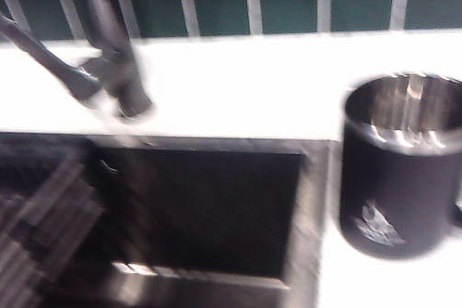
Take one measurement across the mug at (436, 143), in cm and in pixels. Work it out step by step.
Physical size ≈ 11.3 cm
Edge pixels: (432, 248), (440, 76)
Size in pixels = √((440 − 432)² + (248 − 76)²) = 172 px
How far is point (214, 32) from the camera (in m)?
0.502
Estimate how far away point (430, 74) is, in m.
0.274
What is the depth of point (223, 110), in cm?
48.1
